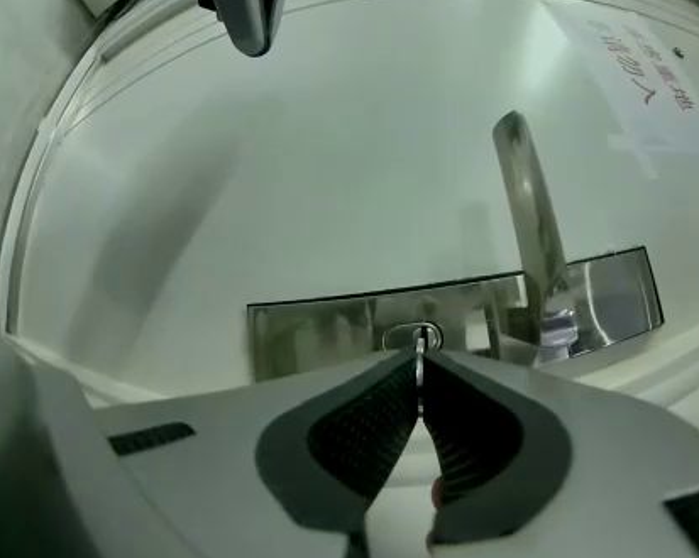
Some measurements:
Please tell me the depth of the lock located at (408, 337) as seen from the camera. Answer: Estimated at 16.5 centimeters.
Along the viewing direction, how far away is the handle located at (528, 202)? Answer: It's roughly 10.0 centimeters from the lens.
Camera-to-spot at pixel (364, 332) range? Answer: 17.5 centimeters.
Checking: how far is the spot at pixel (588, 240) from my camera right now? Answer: That's 13.8 centimeters.
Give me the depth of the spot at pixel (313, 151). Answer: Depth: 21.7 centimeters.
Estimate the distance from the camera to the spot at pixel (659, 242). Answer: 11.4 centimeters.
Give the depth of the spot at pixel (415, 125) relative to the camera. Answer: Looks like 19.3 centimeters.
